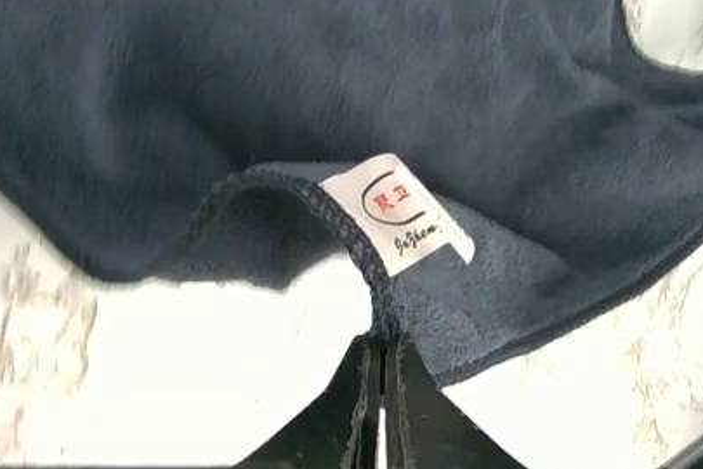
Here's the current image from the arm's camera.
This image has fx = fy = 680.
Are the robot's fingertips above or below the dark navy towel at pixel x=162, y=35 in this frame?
Below

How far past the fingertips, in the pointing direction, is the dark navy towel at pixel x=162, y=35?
Approximately 7.2 cm

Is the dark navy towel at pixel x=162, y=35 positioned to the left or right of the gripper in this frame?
Left

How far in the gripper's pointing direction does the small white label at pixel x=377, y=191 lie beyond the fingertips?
Approximately 2.7 cm

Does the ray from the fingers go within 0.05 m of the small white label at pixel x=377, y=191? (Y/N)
Y

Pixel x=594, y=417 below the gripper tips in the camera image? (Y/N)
Y

